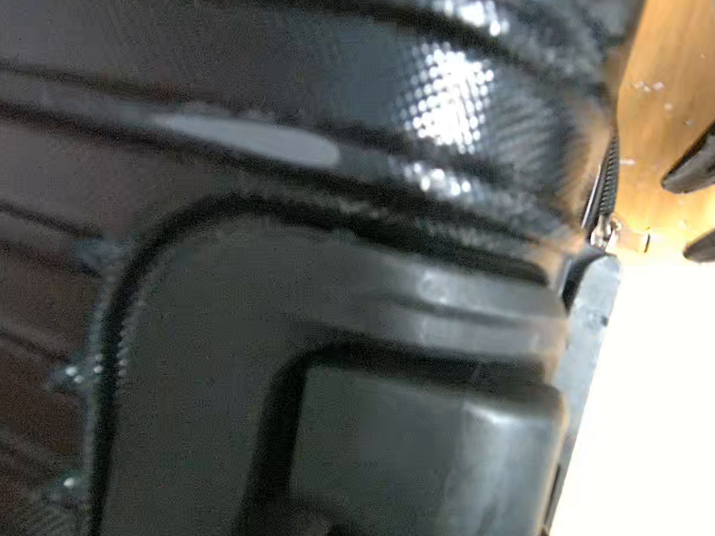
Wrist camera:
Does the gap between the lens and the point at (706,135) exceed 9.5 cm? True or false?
True
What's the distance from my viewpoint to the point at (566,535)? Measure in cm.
21.3 cm
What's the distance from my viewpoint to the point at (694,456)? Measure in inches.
7.5 in
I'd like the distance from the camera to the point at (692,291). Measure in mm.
195 mm
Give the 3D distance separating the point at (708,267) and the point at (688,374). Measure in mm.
59 mm
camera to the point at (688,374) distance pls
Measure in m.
0.194 m
